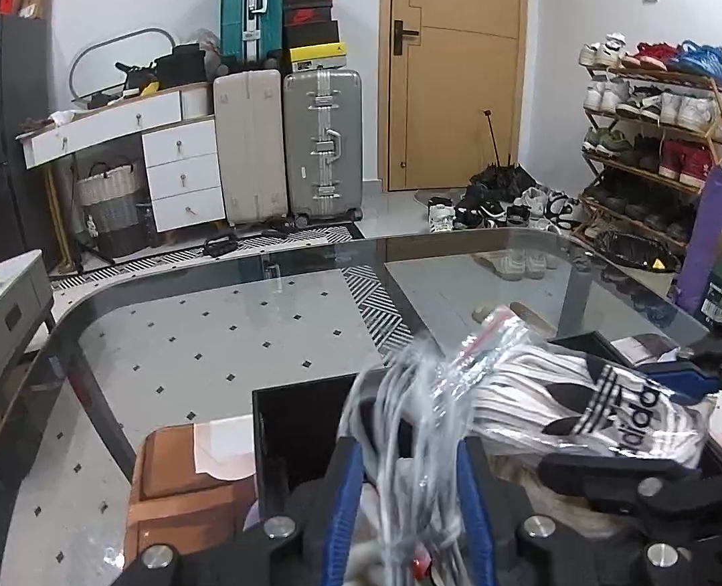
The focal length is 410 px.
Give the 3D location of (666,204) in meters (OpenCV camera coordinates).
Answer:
(1.216, -0.407, 1.312)

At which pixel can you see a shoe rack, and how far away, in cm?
(655, 126), 118.0 cm

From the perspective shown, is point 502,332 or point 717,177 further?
point 717,177

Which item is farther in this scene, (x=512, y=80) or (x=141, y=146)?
(x=512, y=80)

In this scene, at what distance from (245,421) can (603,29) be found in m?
2.369

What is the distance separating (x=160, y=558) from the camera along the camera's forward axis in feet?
0.207

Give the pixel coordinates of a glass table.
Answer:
[180, 366]

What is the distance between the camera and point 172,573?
5.9 centimetres

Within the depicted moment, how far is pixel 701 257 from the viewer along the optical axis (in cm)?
106.6

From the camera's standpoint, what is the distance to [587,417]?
13.0cm

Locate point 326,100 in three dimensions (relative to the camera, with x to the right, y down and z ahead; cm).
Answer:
(-17.1, -85.3, 167.5)

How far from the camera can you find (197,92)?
5.192ft

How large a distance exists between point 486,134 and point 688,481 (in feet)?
8.737

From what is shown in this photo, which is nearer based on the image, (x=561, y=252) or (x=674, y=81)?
(x=561, y=252)

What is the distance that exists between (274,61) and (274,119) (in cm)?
28.9

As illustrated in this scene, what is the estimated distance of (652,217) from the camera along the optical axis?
131.1cm

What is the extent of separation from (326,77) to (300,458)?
70.09 inches

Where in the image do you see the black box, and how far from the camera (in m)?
(294, 427), 0.173 m

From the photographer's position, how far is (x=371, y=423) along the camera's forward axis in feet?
0.459

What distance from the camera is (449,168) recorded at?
248.2cm
